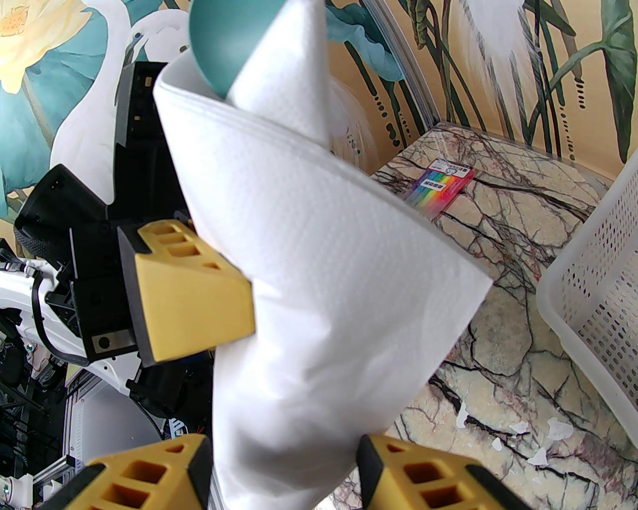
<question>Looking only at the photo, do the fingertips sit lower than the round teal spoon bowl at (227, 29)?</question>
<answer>Yes.</answer>
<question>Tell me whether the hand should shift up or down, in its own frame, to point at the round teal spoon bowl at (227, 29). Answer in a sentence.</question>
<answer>In the gripper frame, pointing straight at the round teal spoon bowl at (227, 29) requires the gripper to move up.</answer>
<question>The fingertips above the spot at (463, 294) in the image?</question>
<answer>No.</answer>
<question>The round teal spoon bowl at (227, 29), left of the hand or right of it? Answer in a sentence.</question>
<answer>To center on the round teal spoon bowl at (227, 29), the arm must translate left.</answer>
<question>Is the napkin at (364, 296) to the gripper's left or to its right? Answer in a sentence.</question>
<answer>The lateral correction needed for the napkin at (364, 296) is to the right.</answer>
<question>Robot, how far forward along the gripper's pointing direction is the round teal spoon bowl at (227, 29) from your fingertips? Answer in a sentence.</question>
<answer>Projected onto the approach axis, the distance from the fingertips to the round teal spoon bowl at (227, 29) comes to 3.2cm.</answer>
